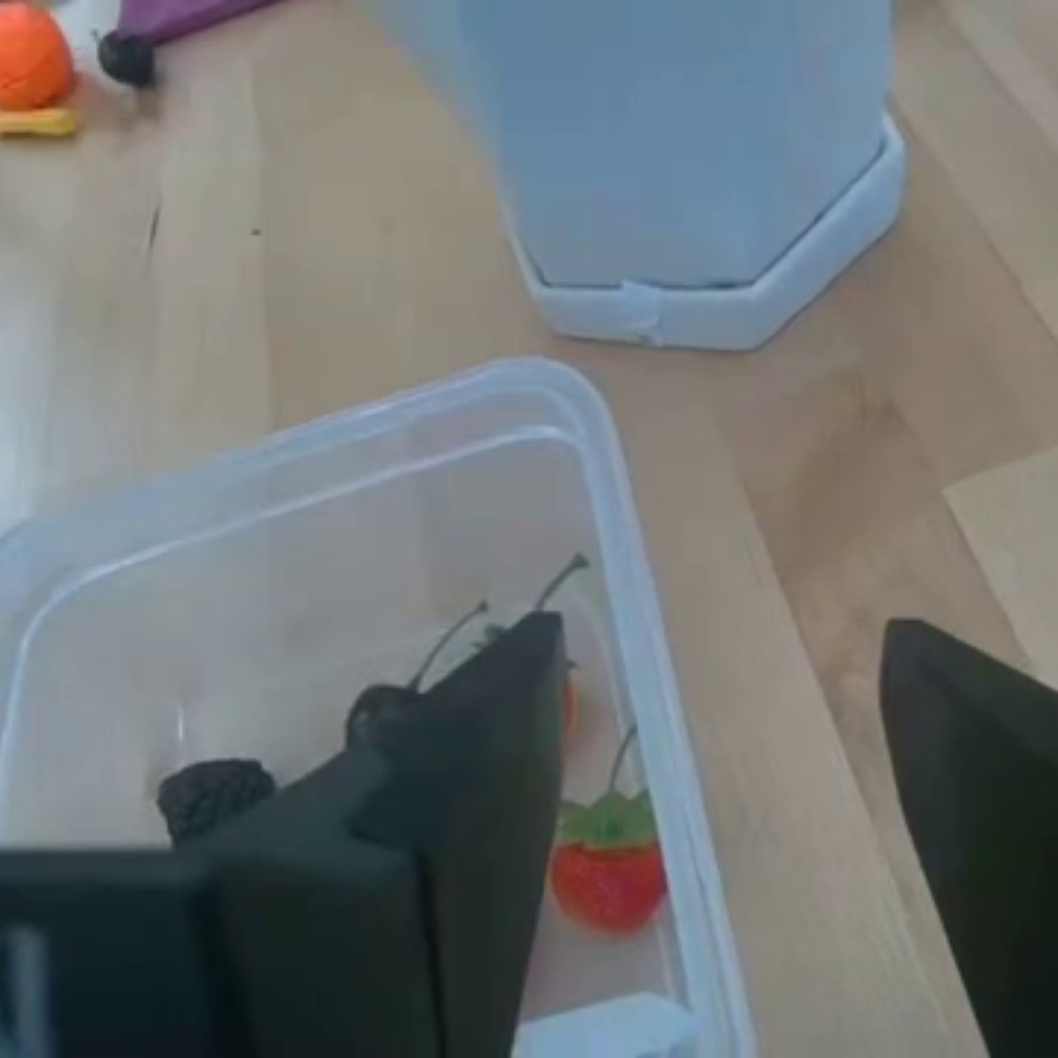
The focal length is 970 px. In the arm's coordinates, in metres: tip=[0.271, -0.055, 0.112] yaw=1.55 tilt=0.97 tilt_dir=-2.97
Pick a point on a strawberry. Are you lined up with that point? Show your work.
Strawberry: at (609, 856)
Spot straight below the gripper: (834, 915)
Gap right in the picture ≈ -0.044 m
Gap up in the picture ≈ 0.011 m
Picture right, in the arm's axes = (cos(yaw), sin(yaw)) = (cos(1.55), sin(1.55)) = (0.021, 1.000)
Picture up, in the arm's axes = (-sin(yaw), cos(yaw)) = (-1.000, 0.021)
Move = gap right × picture right + gap up × picture up = -0.044 × (0.021, 1.000) + 0.011 × (-1.000, 0.021) = (-0.012, -0.044) m
New position = tip + move = (0.271, -0.055) + (-0.012, -0.044) = (0.259, -0.099) m
Distance to move = √((-0.012)² + (-0.044)²) = 0.046 m
Lined up (within 0.02 m)? 0.046 ≥ 0.02, so no
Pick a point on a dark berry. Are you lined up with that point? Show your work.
Dark berry: at (210, 792)
Spot straight below the gripper: (834, 915)
Gap right in the picture ≈ -0.146 m
Gap up in the picture ≈ 0.032 m
Picture right, in the arm's axes = (cos(yaw), sin(yaw)) = (cos(1.55), sin(1.55)) = (0.021, 1.000)
Picture up, in the arm's axes = (-sin(yaw), cos(yaw)) = (-1.000, 0.021)
Move = gap right × picture right + gap up × picture up = -0.146 × (0.021, 1.000) + 0.032 × (-1.000, 0.021) = (-0.035, -0.145) m
New position = tip + move = (0.271, -0.055) + (-0.035, -0.145) = (0.236, -0.200) m
Distance to move = √((-0.035)² + (-0.145)²) = 0.149 m
Lined up (within 0.02 m)? 0.149 ≥ 0.02, so no
